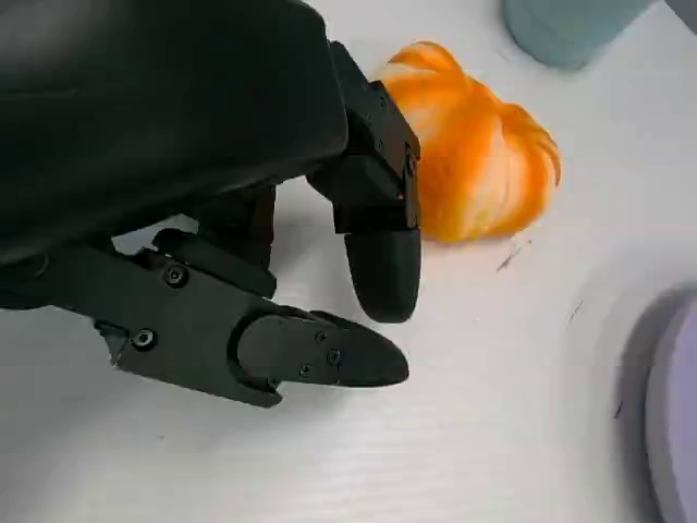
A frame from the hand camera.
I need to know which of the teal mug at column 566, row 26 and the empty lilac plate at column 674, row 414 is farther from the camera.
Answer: teal mug
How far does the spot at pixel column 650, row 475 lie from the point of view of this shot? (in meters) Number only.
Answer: 0.200
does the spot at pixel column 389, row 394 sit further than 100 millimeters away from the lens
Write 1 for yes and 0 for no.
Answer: 1
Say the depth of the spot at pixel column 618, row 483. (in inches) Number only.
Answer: 7.6
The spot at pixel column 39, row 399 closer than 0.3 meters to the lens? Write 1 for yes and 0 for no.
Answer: 1
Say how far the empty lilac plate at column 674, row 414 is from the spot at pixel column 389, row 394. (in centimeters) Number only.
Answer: 13.7
